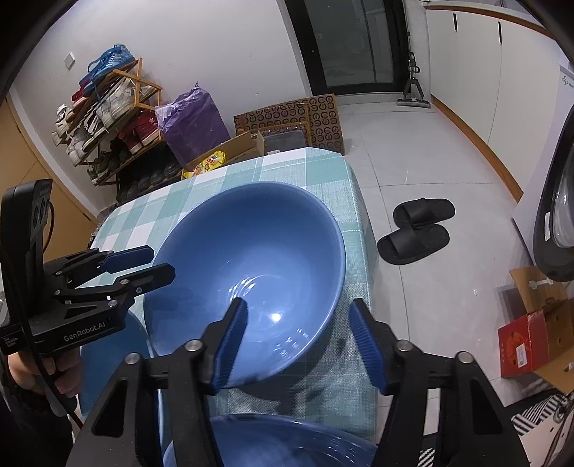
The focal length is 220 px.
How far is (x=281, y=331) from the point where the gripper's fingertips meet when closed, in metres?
0.074

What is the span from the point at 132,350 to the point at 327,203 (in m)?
0.299

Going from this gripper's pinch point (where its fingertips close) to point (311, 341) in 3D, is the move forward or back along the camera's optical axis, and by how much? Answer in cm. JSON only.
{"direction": "back", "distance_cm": 2.2}

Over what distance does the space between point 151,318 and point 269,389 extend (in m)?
0.121

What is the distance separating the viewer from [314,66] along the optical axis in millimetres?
1158

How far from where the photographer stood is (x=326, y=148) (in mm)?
982

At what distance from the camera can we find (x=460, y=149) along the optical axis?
89.2 cm

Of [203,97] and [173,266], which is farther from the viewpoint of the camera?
[203,97]

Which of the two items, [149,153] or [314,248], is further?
[149,153]

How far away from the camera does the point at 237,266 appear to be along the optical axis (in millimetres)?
223

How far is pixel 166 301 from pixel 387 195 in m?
0.868

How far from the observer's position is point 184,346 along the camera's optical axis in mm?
73

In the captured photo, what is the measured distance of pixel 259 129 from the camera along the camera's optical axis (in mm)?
920

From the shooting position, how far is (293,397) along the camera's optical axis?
0.534ft

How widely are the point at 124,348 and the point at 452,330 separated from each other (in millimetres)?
752

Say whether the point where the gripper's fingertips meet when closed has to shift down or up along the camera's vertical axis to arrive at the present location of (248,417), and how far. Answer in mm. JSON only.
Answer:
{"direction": "down", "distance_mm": 54}

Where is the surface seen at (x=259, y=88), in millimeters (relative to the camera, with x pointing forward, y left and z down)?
(811, 175, -737)

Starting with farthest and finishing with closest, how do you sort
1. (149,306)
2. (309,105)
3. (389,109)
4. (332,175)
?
1. (389,109)
2. (309,105)
3. (332,175)
4. (149,306)

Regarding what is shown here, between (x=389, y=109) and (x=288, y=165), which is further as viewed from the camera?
(x=389, y=109)

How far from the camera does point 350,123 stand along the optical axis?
1.221 metres

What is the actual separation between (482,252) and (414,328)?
1.315 feet

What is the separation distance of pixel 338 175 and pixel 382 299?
461mm

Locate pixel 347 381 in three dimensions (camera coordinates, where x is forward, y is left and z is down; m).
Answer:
(0.161, -0.043, 0.113)

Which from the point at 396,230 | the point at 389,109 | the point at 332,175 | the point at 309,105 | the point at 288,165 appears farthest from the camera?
the point at 389,109

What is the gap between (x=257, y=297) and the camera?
0.214 metres

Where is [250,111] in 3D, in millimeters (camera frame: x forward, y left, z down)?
(880, 221, -646)

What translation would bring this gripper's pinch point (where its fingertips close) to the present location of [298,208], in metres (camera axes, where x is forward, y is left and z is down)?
(0.052, 0.000, -0.070)
